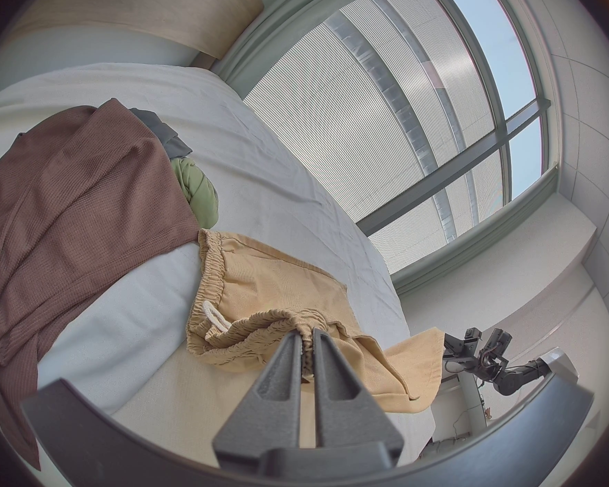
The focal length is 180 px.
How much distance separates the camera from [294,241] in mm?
471

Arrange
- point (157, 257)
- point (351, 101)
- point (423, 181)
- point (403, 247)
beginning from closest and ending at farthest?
point (157, 257) → point (351, 101) → point (423, 181) → point (403, 247)

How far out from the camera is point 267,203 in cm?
45.9

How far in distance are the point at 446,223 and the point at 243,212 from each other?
1858 mm

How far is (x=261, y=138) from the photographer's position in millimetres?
713

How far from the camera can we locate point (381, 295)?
897mm

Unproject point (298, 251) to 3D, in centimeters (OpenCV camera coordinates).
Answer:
(-1.5, 2.0, 46.5)

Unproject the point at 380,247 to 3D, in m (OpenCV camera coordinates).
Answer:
(0.717, 0.039, 1.623)

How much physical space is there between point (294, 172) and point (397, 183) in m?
0.951

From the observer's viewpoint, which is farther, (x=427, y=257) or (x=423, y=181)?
(x=427, y=257)

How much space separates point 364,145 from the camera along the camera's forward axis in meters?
1.101

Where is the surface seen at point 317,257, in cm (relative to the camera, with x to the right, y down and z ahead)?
(4.0, 4.2, 53.0)

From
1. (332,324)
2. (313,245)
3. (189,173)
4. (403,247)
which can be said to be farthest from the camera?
(403,247)

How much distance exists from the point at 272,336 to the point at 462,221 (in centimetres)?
210.6

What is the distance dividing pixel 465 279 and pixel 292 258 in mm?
2176

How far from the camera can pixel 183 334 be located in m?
0.164

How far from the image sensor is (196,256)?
0.673ft

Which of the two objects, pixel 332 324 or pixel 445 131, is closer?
pixel 332 324

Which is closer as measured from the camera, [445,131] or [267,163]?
[267,163]

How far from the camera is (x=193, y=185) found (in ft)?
0.749

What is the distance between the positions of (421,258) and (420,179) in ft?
2.795

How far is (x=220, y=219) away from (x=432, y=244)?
77.23 inches

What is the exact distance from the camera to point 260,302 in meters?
0.235
